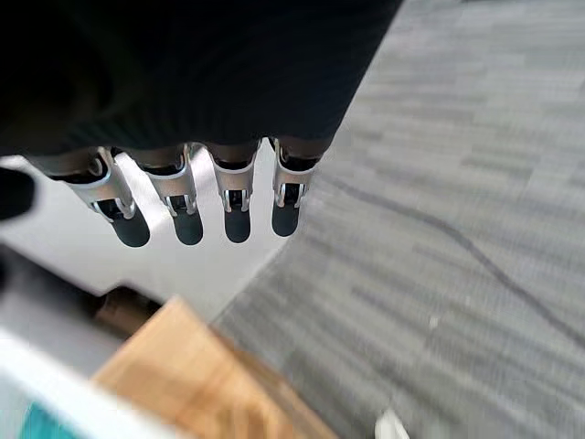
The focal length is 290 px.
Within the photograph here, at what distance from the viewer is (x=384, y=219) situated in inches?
32.41

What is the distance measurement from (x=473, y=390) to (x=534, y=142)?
643 millimetres

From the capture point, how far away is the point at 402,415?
572mm

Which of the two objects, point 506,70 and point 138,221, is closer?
point 138,221

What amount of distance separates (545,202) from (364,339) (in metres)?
0.522

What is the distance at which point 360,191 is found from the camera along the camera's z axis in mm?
911

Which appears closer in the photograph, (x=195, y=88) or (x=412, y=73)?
(x=195, y=88)

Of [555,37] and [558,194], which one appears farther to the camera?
[555,37]

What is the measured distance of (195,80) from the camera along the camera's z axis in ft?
0.174

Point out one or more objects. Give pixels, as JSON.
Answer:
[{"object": "board", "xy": [196, 370]}]

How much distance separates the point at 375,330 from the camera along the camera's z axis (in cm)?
67.6

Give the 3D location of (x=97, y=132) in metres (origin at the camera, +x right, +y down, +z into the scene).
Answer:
(-0.036, -0.020, 0.057)

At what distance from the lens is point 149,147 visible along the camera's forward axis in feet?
0.216

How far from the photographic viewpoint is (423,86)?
3.368 feet

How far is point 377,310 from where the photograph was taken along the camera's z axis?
698 mm

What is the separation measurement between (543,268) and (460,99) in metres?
0.602

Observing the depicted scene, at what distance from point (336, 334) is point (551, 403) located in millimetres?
398

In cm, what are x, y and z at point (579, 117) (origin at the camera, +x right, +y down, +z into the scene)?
(77.4, -29.9, 72.5)
